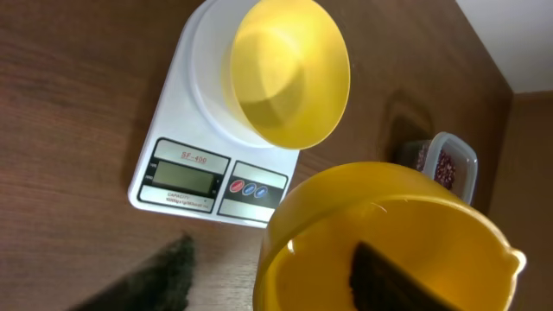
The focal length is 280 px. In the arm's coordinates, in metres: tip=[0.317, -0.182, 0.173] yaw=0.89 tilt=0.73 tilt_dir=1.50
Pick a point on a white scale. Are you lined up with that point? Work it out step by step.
White scale: pixel (213, 174)
Spot straight below the gripper: (155, 185)
Offset right in the picture ≈ 0.050 m
Offset up in the picture ≈ 0.005 m
Picture right, in the arm's axes = (cos(yaw), sin(yaw)) = (cos(0.89), sin(0.89)) = (0.629, 0.777)
Picture up, in the arm's axes = (-sin(yaw), cos(yaw)) = (-0.777, 0.629)
Move = offset right * picture right + offset up * picture up = 0.050 * (0.629, 0.777) + 0.005 * (-0.777, 0.629) = (0.028, 0.042) m
New position = tip + move = (0.317, -0.182) + (0.028, 0.042) = (0.345, -0.140) m
Distance to move = sqrt(0.028^2 + 0.042^2) = 0.050 m
Lined up (within 0.02 m)? 0.050 >= 0.02, so no
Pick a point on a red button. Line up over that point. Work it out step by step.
Red button: pixel (237, 185)
Spot straight below the gripper: (155, 185)
Offset right in the picture ≈ 0.074 m
Offset up in the picture ≈ -0.007 m
Picture right, in the arm's axes = (cos(yaw), sin(yaw)) = (cos(0.89), sin(0.89)) = (0.629, 0.777)
Picture up, in the arm's axes = (-sin(yaw), cos(yaw)) = (-0.777, 0.629)
Move = offset right * picture right + offset up * picture up = 0.074 * (0.629, 0.777) + (-0.007) * (-0.777, 0.629) = (0.052, 0.053) m
New position = tip + move = (0.317, -0.182) + (0.052, 0.053) = (0.369, -0.129) m
Distance to move = sqrt(0.052^2 + 0.053^2) = 0.074 m
Lined up already (within 0.02 m)? 0.074 >= 0.02, so no
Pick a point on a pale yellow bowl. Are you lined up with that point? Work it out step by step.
Pale yellow bowl: pixel (289, 53)
Spot straight below the gripper: (155, 185)
Offset right in the picture ≈ 0.113 m
Offset up in the picture ≈ 0.118 m
Picture right, in the arm's axes = (cos(yaw), sin(yaw)) = (cos(0.89), sin(0.89)) = (0.629, 0.777)
Picture up, in the arm's axes = (-sin(yaw), cos(yaw)) = (-0.777, 0.629)
Move = offset right * picture right + offset up * picture up = 0.113 * (0.629, 0.777) + 0.118 * (-0.777, 0.629) = (-0.021, 0.162) m
New position = tip + move = (0.317, -0.182) + (-0.021, 0.162) = (0.296, -0.020) m
Distance to move = sqrt((-0.021)^2 + 0.162^2) = 0.163 m
Lined up (within 0.02 m)? 0.163 >= 0.02, so no
